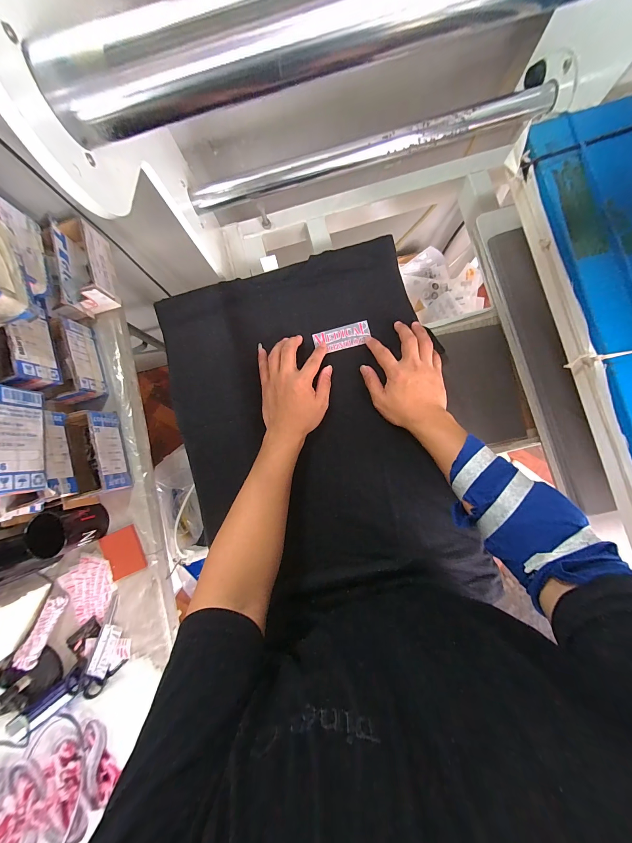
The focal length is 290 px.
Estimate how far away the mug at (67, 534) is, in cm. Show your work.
Edges: (25, 543), (107, 511)
True size ~ 16.8 cm
Size in pixels = sqrt((107 - 25)**2 + (543 - 511)**2) = 88 px
Distance = focal length * true size / size in pixels = 290 * 16.8 / 88 = 55.4 cm
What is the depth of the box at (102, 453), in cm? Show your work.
Edges: (89, 411), (105, 491)
True size ~ 16.1 cm
Size in pixels = sqrt((105 - 89)**2 + (491 - 411)**2) = 82 px
Distance = focal length * true size / size in pixels = 290 * 16.1 / 82 = 56.9 cm
